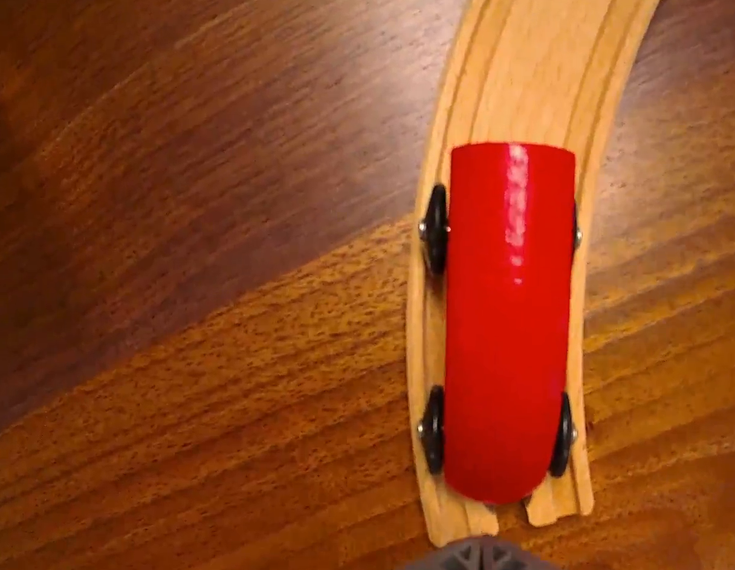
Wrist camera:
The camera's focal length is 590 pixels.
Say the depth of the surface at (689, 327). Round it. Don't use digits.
thirteen centimetres

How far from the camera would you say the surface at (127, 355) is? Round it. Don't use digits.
fifteen centimetres

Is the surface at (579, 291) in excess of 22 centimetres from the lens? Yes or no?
no

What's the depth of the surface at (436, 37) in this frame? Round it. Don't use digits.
fifteen centimetres

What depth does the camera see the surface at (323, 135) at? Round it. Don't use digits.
fifteen centimetres

